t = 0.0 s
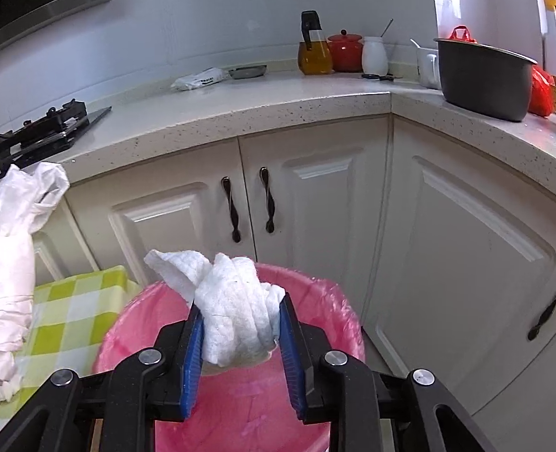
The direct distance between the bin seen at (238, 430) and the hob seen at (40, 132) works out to 67.5 centimetres.
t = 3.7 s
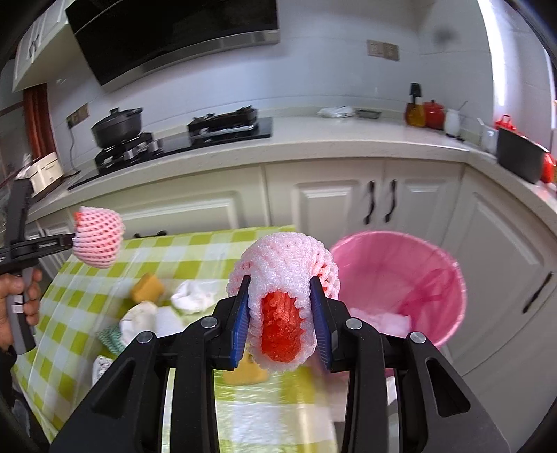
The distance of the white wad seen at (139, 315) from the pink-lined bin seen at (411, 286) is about 49.4 centimetres.
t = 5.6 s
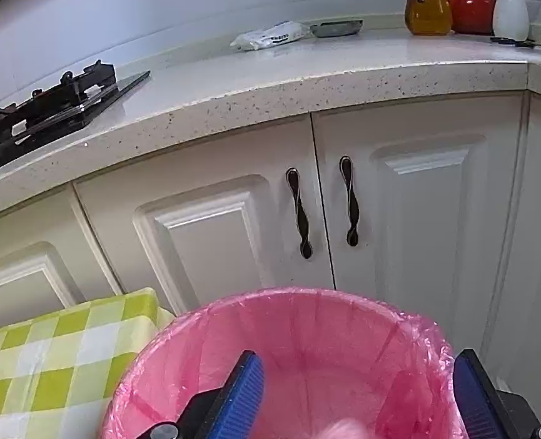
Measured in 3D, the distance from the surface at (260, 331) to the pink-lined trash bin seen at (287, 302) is 4.0 centimetres.
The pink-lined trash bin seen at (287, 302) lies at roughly 30.6 centimetres from the camera.
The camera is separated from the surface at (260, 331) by 32.3 centimetres.
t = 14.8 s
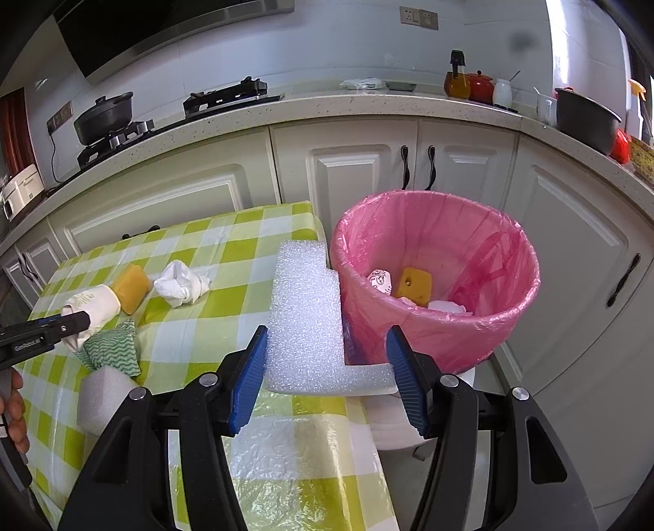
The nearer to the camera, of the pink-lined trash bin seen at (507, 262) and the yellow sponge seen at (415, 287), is the pink-lined trash bin.
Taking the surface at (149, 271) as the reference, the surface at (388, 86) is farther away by 38.3 centimetres.
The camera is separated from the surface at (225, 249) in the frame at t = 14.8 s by 38.4 centimetres.
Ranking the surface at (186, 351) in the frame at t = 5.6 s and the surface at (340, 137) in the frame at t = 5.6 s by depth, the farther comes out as the surface at (340, 137) in the frame at t = 5.6 s.
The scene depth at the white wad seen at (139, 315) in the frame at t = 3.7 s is 26.5 centimetres.
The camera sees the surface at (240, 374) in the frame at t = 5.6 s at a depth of 10.5 centimetres.
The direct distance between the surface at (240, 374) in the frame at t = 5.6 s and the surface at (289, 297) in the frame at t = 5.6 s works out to 20.2 centimetres.
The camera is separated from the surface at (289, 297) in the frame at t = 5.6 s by 30.4 centimetres.
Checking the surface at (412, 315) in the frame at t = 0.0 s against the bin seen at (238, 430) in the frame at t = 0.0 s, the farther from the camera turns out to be the surface at (412, 315) in the frame at t = 0.0 s.
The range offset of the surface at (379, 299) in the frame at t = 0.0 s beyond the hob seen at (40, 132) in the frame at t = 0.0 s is 29.1 centimetres.
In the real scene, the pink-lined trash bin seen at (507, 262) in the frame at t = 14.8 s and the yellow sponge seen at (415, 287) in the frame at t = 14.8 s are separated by 15.8 centimetres, point to point.
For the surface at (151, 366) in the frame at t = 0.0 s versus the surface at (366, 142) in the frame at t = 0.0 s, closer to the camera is the surface at (151, 366) in the frame at t = 0.0 s.
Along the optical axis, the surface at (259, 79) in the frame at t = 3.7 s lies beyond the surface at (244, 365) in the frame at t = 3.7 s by 57.6 centimetres.
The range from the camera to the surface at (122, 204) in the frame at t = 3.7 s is 50.5 centimetres.
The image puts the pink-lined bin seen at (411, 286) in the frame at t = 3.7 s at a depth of 36.5 centimetres.
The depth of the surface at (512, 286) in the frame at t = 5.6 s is 56.3 centimetres.
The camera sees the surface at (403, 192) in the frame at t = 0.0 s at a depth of 54.7 centimetres.
